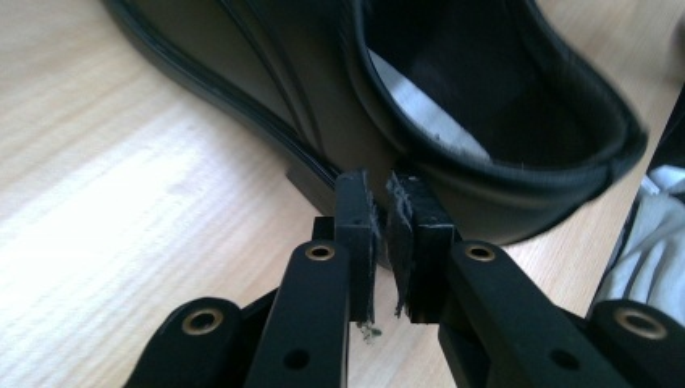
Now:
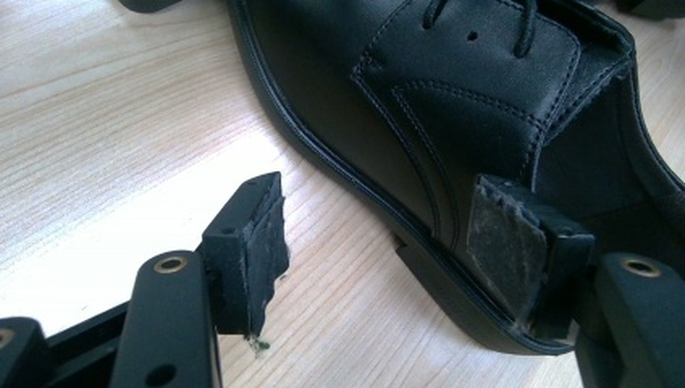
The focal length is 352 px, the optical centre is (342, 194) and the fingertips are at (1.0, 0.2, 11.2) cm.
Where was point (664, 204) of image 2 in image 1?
[555, 75]
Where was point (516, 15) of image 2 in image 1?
out of view
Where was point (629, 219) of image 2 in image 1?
[528, 106]
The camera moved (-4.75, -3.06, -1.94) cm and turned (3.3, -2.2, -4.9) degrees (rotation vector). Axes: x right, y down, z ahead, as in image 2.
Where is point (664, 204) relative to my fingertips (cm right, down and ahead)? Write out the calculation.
In image 1: (555, 75)
Lens distortion: small
Without the rotation = (555, 75) rotated by (-3.3, 2.2, 4.9) degrees = (579, 114)
Disparity in y = 114 - 204 = -90 px
Pixels from centre = 114 - 194 = -80 px
Depth = (focal length * move down - pixels from centre * move ahead) / disparity = (352 * (-3.06) - (-80) * (-1.94)) / (-90) = (-1077.12 - 155.2) / (-90) = -1232.32 / (-90) = 13.7 cm
Right of the camera ≈ 12.7 cm
Down from the camera ≈ 0.4 cm
Offset = (right, down, depth) - fingertips = (12.7, 0.4, 13.7) - (1.0, 0.2, 11.2) = (11.7, 0.2, 2.5) cm
Would the fingertips close on that exact spot? no
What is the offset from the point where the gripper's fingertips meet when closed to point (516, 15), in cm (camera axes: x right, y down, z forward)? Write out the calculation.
In image 1: out of view, so can't triangulate
Estimated depth ≈ 11.7 cm
Right of the camera = (x - centre x) * depth / focal length = (516 - 342) * 11.7 / 352 = 5.8 cm
Down from the camera = (y - centre y) * depth / focal length = (15 - 194) * 11.7 / 352 = -5.9 cm
Offset = (right, down, depth) - fingertips = (5.8, -5.9, 11.7) - (1.0, 0.2, 11.2) = (4.8, -6.1, 0.5) cm
Would the fingertips close on that exact spot? no
